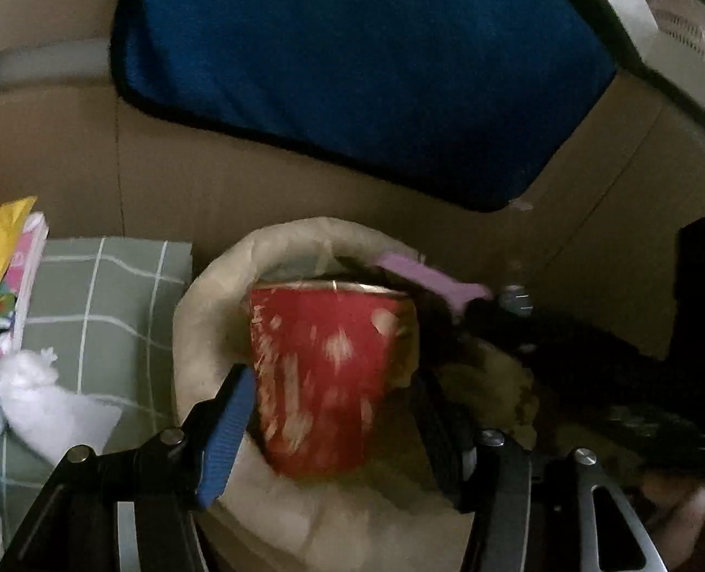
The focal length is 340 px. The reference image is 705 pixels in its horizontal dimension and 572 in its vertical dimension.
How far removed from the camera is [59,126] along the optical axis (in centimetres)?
12.2

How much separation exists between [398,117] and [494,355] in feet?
0.586

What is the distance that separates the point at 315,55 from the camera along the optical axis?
152 millimetres

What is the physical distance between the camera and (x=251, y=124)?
6.82 inches

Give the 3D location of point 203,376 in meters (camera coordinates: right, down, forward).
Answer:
(-0.065, 0.040, 0.135)

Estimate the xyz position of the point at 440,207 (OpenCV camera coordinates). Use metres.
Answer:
(0.081, -0.072, 0.297)

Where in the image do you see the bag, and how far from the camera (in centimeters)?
[204, 328], 15.1 centimeters

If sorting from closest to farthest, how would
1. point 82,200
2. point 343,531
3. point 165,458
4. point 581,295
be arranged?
point 165,458 → point 343,531 → point 82,200 → point 581,295

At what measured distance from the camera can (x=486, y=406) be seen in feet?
0.647

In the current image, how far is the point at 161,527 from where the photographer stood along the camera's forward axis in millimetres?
44

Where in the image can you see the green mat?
(110, 307)

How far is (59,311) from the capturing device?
0.471ft

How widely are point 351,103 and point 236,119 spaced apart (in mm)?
70

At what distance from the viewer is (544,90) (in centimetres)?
21.4

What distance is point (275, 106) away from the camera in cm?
16.9

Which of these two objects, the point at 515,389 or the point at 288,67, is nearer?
the point at 288,67

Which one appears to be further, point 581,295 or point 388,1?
point 581,295

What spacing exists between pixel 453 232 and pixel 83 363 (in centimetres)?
33.4

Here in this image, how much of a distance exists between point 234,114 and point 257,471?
180 millimetres
